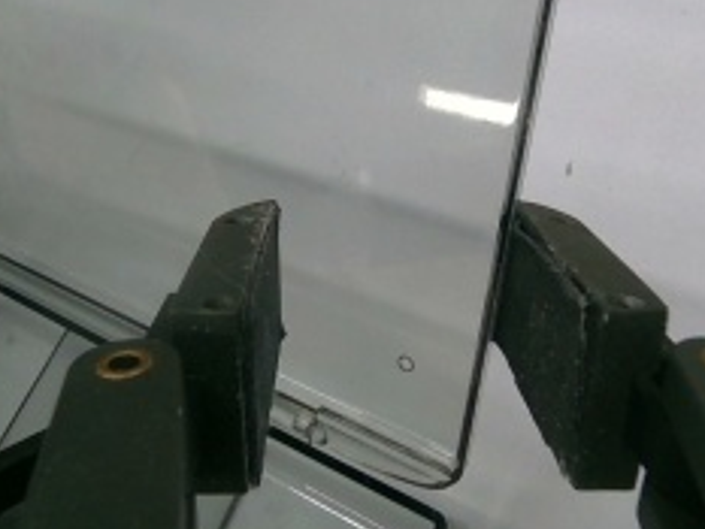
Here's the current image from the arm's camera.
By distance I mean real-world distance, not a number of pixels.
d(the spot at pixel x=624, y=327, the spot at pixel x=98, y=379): 5.4 cm
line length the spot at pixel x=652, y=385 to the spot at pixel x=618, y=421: 0.6 cm
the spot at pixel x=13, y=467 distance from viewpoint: 6.4 cm
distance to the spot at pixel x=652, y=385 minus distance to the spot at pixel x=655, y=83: -11.5 cm
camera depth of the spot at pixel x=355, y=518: 16.2 cm
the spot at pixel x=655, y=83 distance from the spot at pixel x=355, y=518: 14.5 cm
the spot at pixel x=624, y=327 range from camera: 6.9 cm
